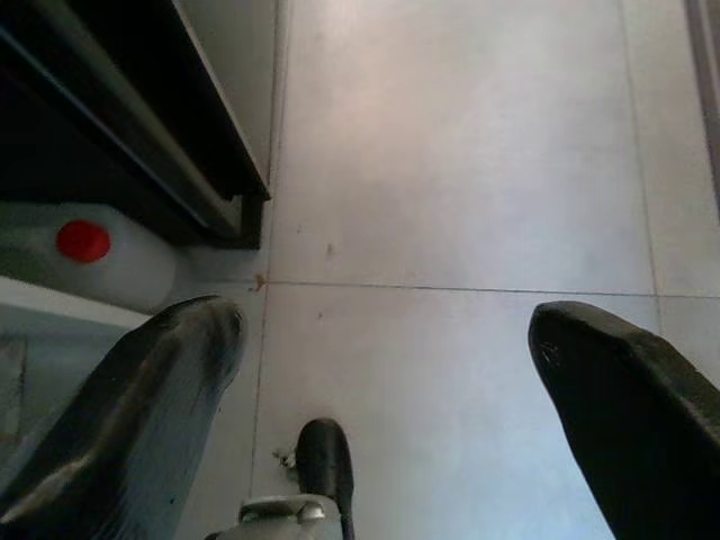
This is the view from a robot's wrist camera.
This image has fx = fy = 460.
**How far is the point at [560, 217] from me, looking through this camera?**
71.9 cm

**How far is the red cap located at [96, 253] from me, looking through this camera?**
45.8 cm

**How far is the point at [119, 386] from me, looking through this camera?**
6.2 cm

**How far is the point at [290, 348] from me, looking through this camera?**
67.9 cm

